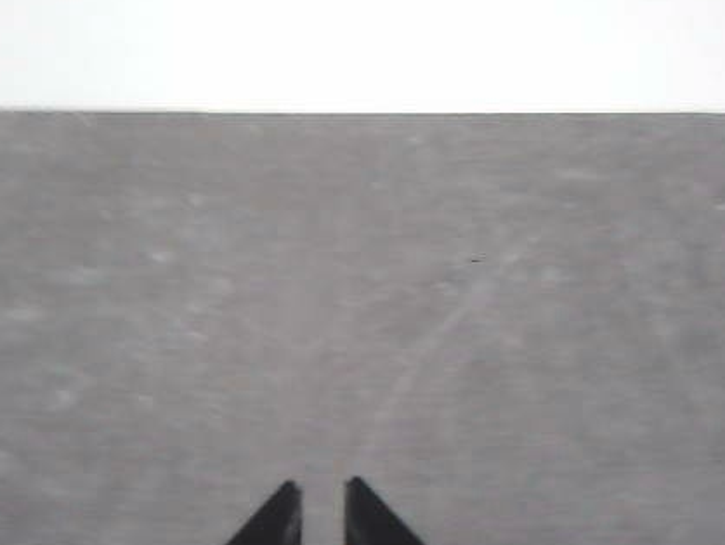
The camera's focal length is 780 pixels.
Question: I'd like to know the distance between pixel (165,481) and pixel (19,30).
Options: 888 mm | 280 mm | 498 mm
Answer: 498 mm

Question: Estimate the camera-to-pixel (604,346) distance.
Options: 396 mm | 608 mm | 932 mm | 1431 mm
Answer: 396 mm

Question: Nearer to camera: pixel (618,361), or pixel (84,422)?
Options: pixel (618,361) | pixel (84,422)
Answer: pixel (84,422)

